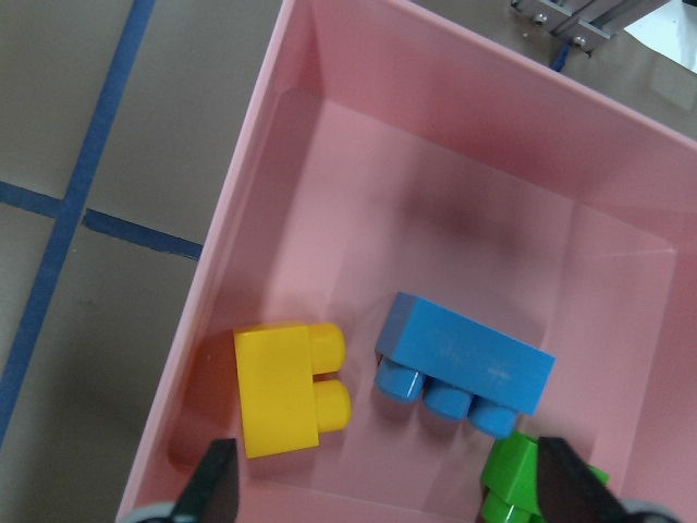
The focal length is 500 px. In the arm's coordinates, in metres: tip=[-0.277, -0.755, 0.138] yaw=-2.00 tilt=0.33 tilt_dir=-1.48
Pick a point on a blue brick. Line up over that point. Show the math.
Blue brick: at (468, 365)
Where the gripper would land: (316, 382)
Offset right in the picture ≈ 0.085 m
Offset up in the picture ≈ 0.005 m
Picture right, in the arm's axes = (cos(yaw), sin(yaw)) = (cos(-2.00), sin(-2.00)) = (-0.416, -0.909)
Picture up, in the arm's axes = (-sin(yaw), cos(yaw)) = (0.909, -0.416)
Move = offset right × picture right + offset up × picture up = 0.085 × (-0.416, -0.909) + 0.005 × (0.909, -0.416) = (-0.031, -0.079) m
New position = tip + move = (-0.277, -0.755) + (-0.031, -0.079) = (-0.308, -0.834) m
Distance to move = √((-0.031)² + (-0.079)²) = 0.085 m
Lined up before the move (within 0.02 m)? 0.085 ≥ 0.02, so no
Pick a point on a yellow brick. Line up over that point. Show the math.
Yellow brick: at (281, 393)
Where the gripper would land: (316, 382)
Offset right in the picture ≈ -0.020 m
Offset up in the picture ≈ -0.004 m
Picture right, in the arm's axes = (cos(yaw), sin(yaw)) = (cos(-2.00), sin(-2.00)) = (-0.416, -0.909)
Picture up, in the arm's axes = (-sin(yaw), cos(yaw)) = (0.909, -0.416)
Move = offset right × picture right + offset up × picture up = -0.020 × (-0.416, -0.909) + (-0.004) × (0.909, -0.416) = (0.005, 0.020) m
New position = tip + move = (-0.277, -0.755) + (0.005, 0.020) = (-0.272, -0.735) m
Distance to move = √(0.005² + 0.020²) = 0.021 m
Lined up before the move (within 0.02 m)? 0.021 ≥ 0.02, so no
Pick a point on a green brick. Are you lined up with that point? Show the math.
Green brick: at (523, 474)
Where the gripper would land: (316, 382)
Offset right in the picture ≈ 0.119 m
Offset up in the picture ≈ -0.061 m
Picture right, in the arm's axes = (cos(yaw), sin(yaw)) = (cos(-2.00), sin(-2.00)) = (-0.416, -0.909)
Picture up, in the arm's axes = (-sin(yaw), cos(yaw)) = (0.909, -0.416)
Move = offset right × picture right + offset up × picture up = 0.119 × (-0.416, -0.909) + (-0.061) × (0.909, -0.416) = (-0.105, -0.083) m
New position = tip + move = (-0.277, -0.755) + (-0.105, -0.083) = (-0.382, -0.838) m
Distance to move = √((-0.105)² + (-0.083)²) = 0.134 m
Lined up (within 0.02 m)? 0.134 ≥ 0.02, so no
